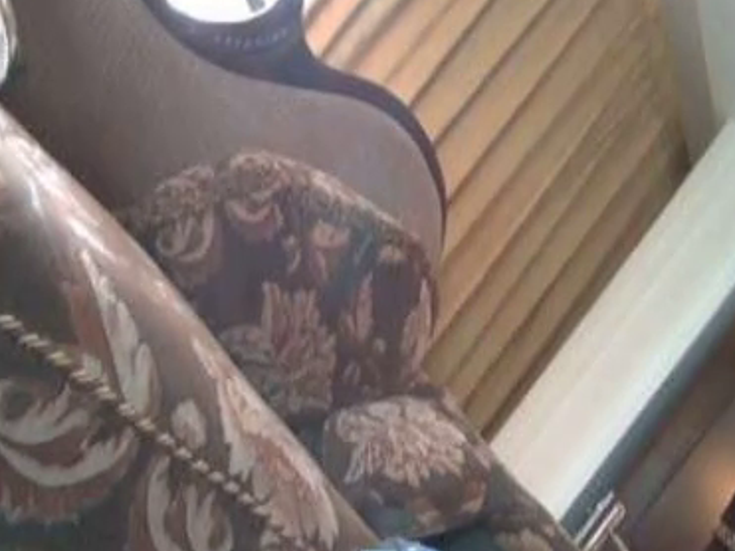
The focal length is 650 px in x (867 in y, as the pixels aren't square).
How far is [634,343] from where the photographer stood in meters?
2.74

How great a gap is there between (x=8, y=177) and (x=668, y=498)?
250.9 cm

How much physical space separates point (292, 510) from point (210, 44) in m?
1.02

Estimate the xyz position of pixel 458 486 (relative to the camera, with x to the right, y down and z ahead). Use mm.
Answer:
(189, 328, 1311)

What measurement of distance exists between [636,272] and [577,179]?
0.46 metres

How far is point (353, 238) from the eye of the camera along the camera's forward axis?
1.53 meters

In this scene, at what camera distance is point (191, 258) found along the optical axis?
1.23m

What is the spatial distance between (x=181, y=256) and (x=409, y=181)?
0.87 metres

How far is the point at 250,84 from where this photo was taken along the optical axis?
5.253ft

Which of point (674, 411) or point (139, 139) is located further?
point (674, 411)

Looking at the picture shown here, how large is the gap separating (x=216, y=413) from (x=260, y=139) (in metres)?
0.95

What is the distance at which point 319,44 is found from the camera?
2.27 meters

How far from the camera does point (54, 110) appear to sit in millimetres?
1241

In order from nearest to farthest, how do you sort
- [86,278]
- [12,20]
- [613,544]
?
[86,278]
[12,20]
[613,544]

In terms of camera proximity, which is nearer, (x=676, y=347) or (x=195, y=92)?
(x=195, y=92)

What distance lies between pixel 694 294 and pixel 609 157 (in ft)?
2.41

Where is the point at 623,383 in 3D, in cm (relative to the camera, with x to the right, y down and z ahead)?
(107.1, 34.0, 267.4)

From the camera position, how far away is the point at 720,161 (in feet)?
9.72

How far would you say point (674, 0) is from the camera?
118.12 inches

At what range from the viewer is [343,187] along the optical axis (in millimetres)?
1566

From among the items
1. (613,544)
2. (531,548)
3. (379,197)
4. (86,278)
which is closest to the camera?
(86,278)

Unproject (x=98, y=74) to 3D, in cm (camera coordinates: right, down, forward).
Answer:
(-52.9, -29.4, 129.3)

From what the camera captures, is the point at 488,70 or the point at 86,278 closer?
the point at 86,278
